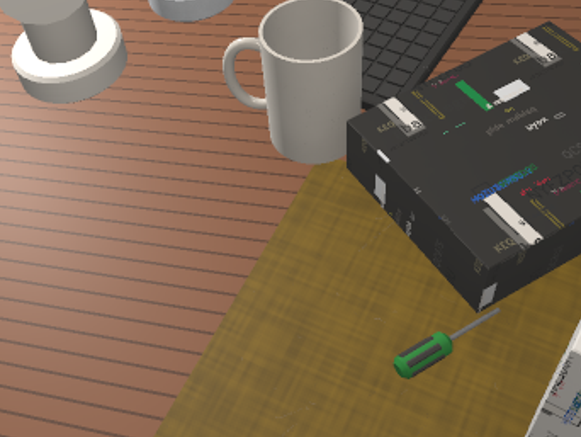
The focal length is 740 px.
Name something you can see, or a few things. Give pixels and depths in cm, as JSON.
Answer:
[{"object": "box", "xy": [524, 160], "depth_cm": 55.1}, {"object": "mug", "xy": [306, 87], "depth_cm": 56.6}, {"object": "screwdriver", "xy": [432, 351], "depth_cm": 51.3}]

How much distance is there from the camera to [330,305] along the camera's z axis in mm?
556

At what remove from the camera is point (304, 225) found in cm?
60.1

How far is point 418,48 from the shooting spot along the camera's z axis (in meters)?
0.69

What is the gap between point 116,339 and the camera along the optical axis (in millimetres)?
550

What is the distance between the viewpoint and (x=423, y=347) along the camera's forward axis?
1.689 ft

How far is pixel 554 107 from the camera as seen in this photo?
58.0cm

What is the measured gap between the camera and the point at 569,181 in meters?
0.54
